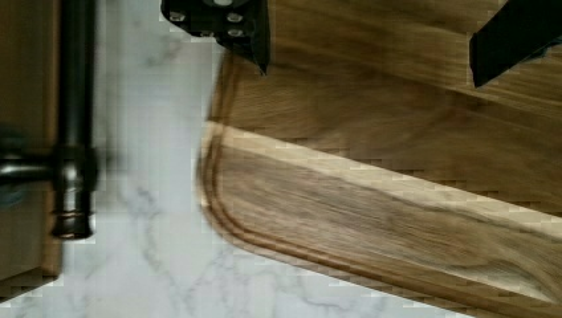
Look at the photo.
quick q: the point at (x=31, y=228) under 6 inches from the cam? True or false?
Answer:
False
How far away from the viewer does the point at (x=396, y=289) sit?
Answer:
12.3 inches
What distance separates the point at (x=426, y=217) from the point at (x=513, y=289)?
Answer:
3.4 inches
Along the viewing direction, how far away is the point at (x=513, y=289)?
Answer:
12.3 inches
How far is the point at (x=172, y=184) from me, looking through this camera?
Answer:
12.8 inches
